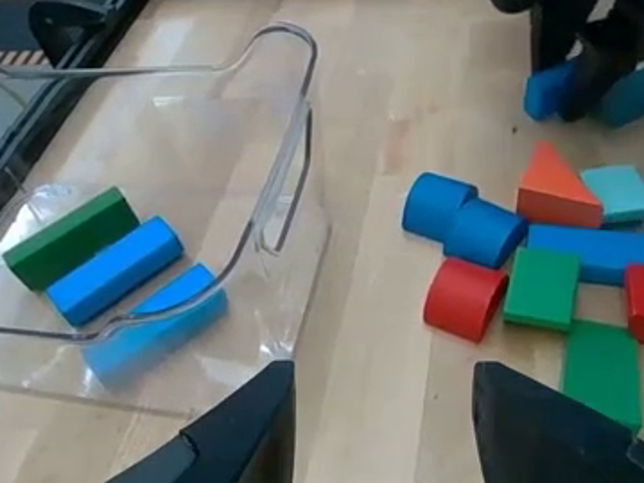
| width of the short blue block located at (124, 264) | 2.7 centimeters |
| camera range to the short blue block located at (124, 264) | 31.6 centimeters |
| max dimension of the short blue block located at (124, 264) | 7.3 centimeters |
